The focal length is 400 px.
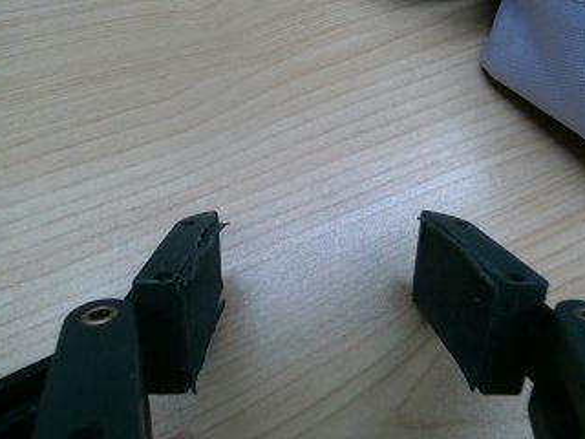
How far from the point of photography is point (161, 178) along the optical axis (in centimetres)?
13.0

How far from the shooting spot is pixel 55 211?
0.123 metres

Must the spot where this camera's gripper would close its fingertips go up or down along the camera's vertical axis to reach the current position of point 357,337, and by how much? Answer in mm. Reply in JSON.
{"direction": "down", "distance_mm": 23}

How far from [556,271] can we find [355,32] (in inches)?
4.71

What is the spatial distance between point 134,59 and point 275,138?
0.238ft

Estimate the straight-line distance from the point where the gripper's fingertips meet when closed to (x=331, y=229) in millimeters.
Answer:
10

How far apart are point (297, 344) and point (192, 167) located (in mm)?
67

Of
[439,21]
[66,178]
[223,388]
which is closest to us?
[223,388]

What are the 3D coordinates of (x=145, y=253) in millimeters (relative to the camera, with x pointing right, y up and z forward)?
(-44, -10, 116)

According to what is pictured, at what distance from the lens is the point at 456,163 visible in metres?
0.134

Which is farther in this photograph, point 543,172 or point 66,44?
point 66,44

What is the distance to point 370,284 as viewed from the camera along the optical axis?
0.112 metres

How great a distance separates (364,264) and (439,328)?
0.032 meters

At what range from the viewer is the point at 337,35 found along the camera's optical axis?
168mm

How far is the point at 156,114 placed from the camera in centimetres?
14.4

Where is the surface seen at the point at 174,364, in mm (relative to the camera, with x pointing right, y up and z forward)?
(-20, -25, 67)

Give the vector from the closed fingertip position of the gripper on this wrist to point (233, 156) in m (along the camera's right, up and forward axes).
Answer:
(-0.026, 0.029, 0.021)

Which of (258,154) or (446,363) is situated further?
(258,154)

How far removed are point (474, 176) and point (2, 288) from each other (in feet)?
0.485

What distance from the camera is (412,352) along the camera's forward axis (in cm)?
10.3

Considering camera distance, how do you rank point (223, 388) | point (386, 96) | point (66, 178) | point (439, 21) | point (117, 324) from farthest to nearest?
1. point (439, 21)
2. point (386, 96)
3. point (66, 178)
4. point (223, 388)
5. point (117, 324)

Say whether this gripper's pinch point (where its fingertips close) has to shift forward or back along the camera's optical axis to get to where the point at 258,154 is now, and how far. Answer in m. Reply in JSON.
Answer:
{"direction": "forward", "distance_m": 0.021}

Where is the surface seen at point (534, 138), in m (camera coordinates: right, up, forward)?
(0.084, 0.028, 0.140)

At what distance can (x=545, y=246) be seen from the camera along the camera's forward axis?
0.119 meters

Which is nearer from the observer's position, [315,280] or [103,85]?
[315,280]

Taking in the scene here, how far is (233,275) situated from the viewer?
113 millimetres

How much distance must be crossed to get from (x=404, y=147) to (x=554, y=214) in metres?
0.050
